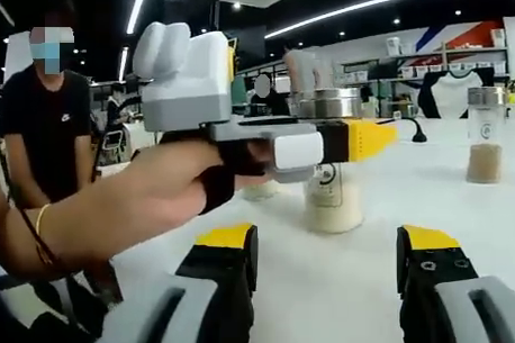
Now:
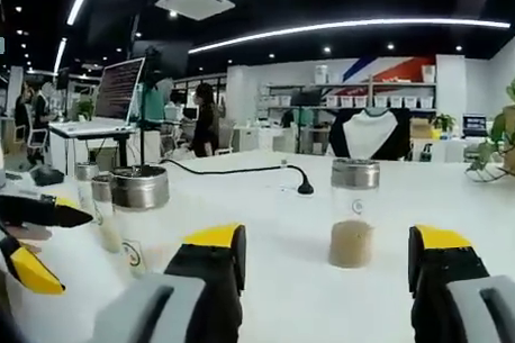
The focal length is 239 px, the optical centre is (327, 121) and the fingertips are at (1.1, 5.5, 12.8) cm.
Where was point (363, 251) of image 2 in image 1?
[497, 169]
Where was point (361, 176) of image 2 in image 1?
[490, 96]
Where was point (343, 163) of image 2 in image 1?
[471, 89]
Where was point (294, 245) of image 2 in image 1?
[433, 174]
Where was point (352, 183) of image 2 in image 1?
[483, 102]
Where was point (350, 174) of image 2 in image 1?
[480, 95]
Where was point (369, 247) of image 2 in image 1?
[499, 165]
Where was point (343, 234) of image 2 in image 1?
[479, 154]
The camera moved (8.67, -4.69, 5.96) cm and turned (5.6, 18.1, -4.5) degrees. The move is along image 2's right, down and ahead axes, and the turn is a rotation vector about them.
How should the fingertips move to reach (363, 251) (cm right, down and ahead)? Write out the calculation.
In image 1: (497, 169)
Lens distortion: too large to triangulate
Depth ≈ 24.0 cm
Right of the camera ≈ 4.2 cm
Down from the camera ≈ 14.8 cm
From the fingertips = (right, down, depth) - fingertips = (4.2, 14.8, 24.0) - (1.1, 5.5, 12.8) = (3.1, 9.3, 11.2) cm
Between the fingers? no
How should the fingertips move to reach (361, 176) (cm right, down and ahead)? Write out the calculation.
In image 1: (490, 96)
Lens distortion: too large to triangulate
Depth ≈ 23.9 cm
Right of the camera ≈ 3.5 cm
Down from the camera ≈ 5.7 cm
From the fingertips = (right, down, depth) - fingertips = (3.5, 5.7, 23.9) - (1.1, 5.5, 12.8) = (2.4, 0.2, 11.1) cm
Between the fingers? no
